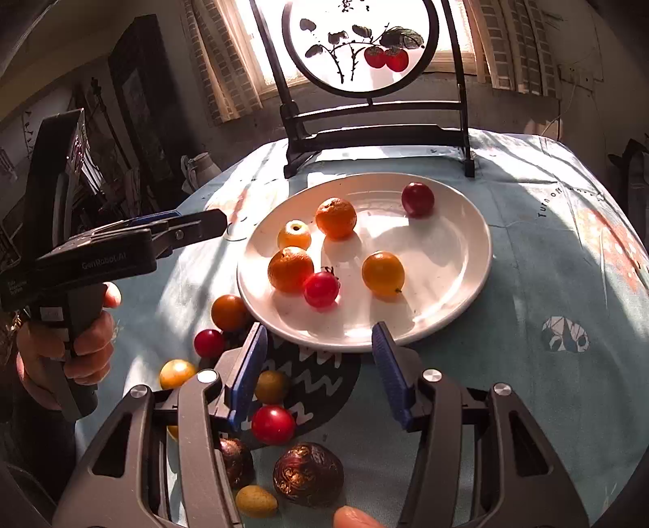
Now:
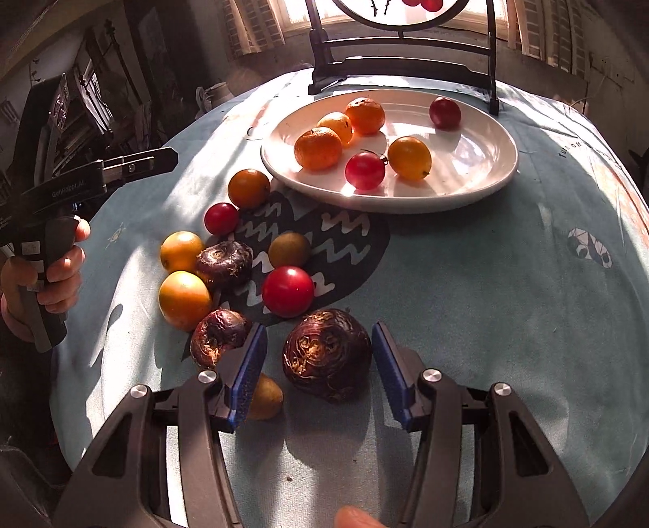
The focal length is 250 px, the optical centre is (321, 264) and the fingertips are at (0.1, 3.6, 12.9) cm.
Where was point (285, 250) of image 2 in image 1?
[267, 390]
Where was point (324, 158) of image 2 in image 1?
[296, 282]
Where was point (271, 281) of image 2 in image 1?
[258, 419]
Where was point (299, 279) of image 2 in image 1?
[280, 418]
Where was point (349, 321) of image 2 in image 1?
[323, 455]
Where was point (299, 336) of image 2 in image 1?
[284, 466]
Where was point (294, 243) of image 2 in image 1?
[273, 384]
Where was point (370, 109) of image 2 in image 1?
[340, 213]
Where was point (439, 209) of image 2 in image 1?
[412, 340]
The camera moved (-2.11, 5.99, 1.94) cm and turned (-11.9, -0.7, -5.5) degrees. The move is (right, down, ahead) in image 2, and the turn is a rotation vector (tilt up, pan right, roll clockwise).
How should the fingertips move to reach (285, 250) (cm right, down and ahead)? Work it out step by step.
In image 1: (267, 390)
Lens distortion: too large to triangulate
Estimated depth ≈ 15.6 cm
Right of the camera = (x - centre x) * depth / focal length = (285 - 321) * 15.6 / 250 = -2.2 cm
Down from the camera = (y - centre y) * depth / focal length = (250 - 264) * 15.6 / 250 = -0.9 cm
From the fingertips = (right, down, depth) - fingertips = (-2.2, -0.9, 15.6) - (0.1, 3.6, 12.9) = (-2.3, -4.5, 2.7) cm
Between the fingers? no
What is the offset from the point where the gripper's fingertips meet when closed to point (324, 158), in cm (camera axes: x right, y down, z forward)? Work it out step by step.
In image 1: (296, 282)
Lens distortion: too large to triangulate
Estimated depth ≈ 20.3 cm
Right of the camera ≈ 0.3 cm
Down from the camera ≈ -9.2 cm
From the fingertips = (right, down, depth) - fingertips = (0.3, -9.2, 20.3) - (0.1, 3.6, 12.9) = (0.2, -12.8, 7.4) cm
Between the fingers? no
